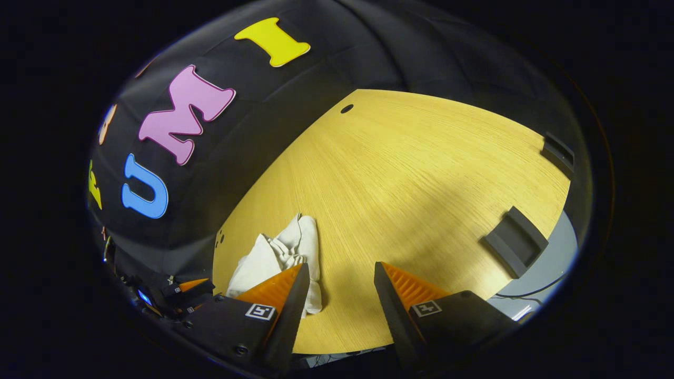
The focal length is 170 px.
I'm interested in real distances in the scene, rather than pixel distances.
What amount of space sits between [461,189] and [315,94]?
0.64 metres

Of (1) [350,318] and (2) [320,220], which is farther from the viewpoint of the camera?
(2) [320,220]

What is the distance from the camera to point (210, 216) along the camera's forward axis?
27.24 inches

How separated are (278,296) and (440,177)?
23.6cm

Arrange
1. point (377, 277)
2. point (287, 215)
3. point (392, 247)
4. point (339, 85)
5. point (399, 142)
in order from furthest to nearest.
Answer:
point (339, 85) > point (287, 215) > point (399, 142) > point (392, 247) > point (377, 277)

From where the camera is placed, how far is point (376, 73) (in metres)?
0.55

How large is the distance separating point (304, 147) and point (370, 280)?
0.52m

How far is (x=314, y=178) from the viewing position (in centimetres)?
41.0

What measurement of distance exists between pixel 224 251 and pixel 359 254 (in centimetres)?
73.2

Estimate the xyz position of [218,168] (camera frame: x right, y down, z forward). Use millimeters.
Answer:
(-497, -118, 570)

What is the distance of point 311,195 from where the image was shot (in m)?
0.38

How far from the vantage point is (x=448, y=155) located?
206 mm

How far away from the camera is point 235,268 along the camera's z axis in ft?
1.55

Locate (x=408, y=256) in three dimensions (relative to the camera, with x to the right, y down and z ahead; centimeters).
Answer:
(8.4, 8.5, 17.6)

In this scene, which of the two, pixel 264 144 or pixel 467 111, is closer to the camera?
pixel 467 111

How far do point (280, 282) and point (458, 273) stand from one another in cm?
17.2

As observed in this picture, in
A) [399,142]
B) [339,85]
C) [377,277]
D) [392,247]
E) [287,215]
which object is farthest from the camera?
[339,85]

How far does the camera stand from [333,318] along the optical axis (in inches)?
7.14

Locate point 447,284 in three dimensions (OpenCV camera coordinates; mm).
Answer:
(116, 109, 126)

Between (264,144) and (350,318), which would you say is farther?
(264,144)

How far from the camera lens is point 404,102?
1.134ft

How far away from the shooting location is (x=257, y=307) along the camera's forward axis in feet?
0.21

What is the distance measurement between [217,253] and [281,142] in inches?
29.50
